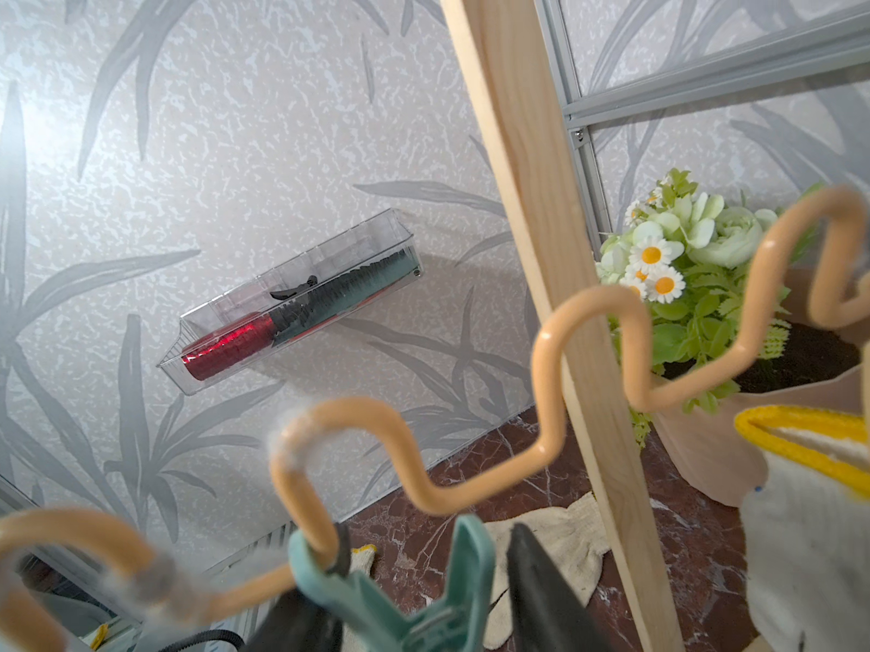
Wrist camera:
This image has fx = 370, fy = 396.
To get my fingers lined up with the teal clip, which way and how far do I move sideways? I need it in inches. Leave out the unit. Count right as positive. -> 0.2
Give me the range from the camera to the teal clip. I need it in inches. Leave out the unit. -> 3.2
